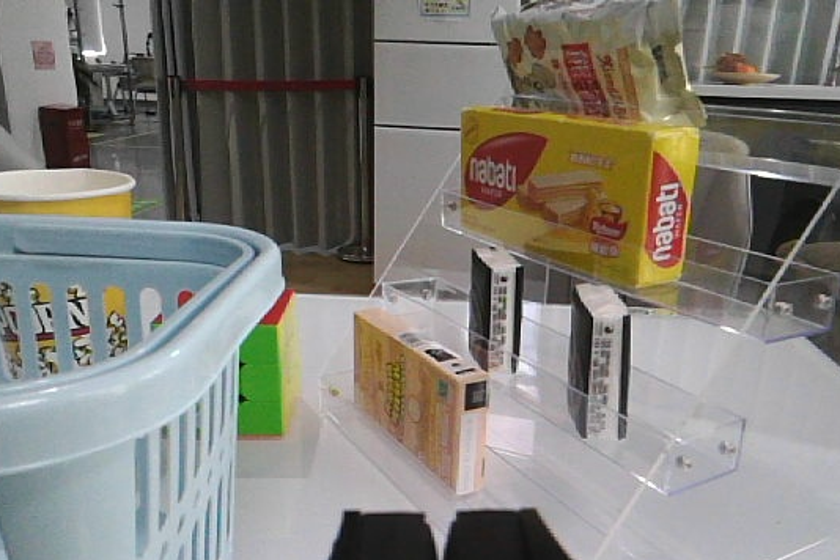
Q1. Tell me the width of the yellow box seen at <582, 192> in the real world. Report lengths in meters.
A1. 0.092

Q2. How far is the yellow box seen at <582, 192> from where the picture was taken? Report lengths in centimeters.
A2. 48.3

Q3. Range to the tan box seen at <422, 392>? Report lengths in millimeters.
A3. 516

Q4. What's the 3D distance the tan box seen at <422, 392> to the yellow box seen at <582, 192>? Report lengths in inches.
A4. 6.5

